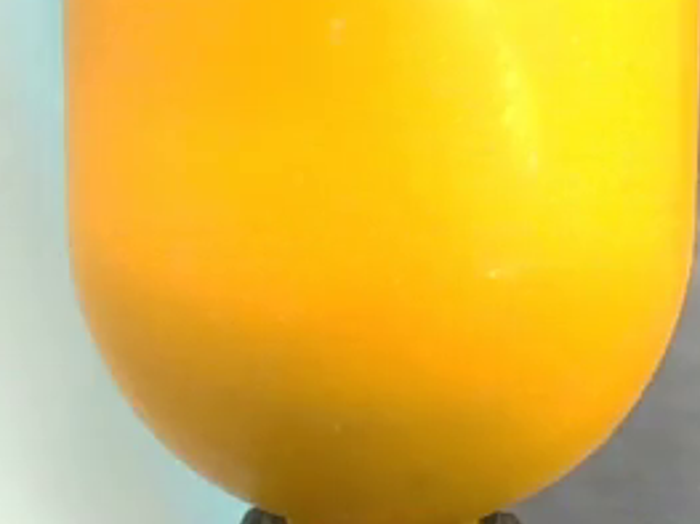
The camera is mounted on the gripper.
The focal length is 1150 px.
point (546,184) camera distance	9.4 cm
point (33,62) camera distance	46.9 cm
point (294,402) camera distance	9.6 cm
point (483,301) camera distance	9.3 cm
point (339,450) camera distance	9.8 cm
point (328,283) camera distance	9.2 cm
